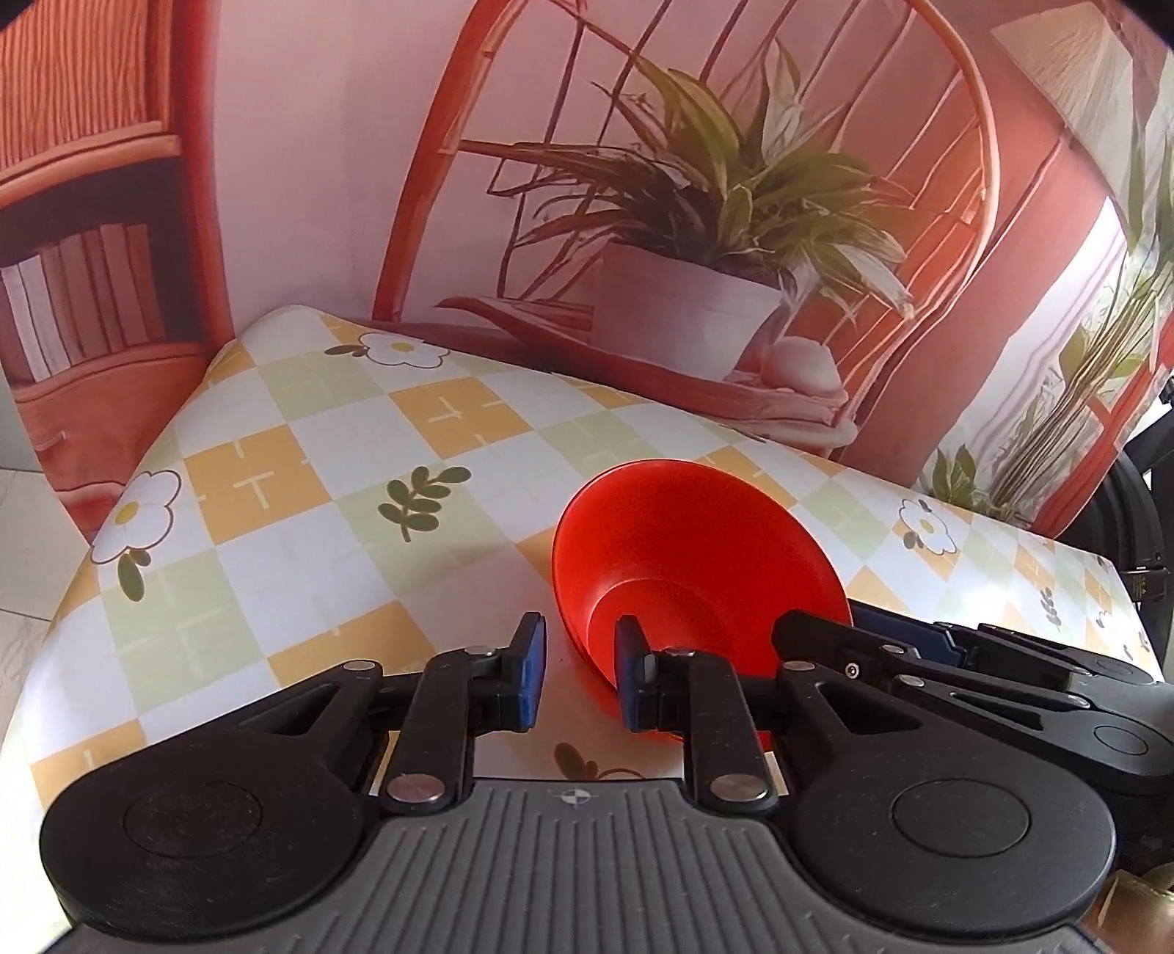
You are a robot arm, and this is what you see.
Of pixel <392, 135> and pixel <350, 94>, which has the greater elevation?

Pixel <350, 94>.

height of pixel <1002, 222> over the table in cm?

21.6 cm.

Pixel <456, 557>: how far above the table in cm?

0.0 cm.

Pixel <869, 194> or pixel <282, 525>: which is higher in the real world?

Pixel <869, 194>.

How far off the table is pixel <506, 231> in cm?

6.5 cm.

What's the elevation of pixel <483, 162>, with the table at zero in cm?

10.9 cm.

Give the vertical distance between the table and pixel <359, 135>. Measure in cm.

11.8 cm.

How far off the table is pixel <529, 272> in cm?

3.6 cm.

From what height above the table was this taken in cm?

18.3 cm.

